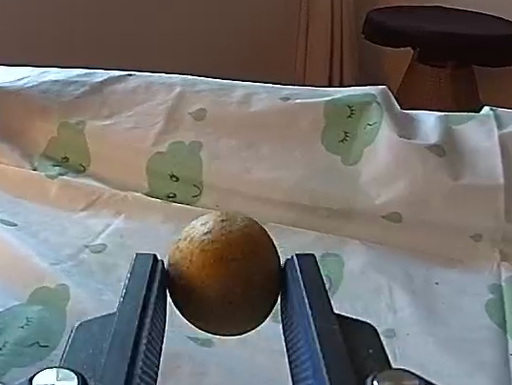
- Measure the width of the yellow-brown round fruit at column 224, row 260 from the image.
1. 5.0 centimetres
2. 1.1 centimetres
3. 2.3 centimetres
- 3
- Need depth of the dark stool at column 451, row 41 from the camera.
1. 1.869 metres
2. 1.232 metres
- 1
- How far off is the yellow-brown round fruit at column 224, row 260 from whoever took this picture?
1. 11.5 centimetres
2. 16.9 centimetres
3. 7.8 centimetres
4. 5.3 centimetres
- 1
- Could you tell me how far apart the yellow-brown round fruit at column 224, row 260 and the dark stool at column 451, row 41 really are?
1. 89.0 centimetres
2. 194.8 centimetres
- 2
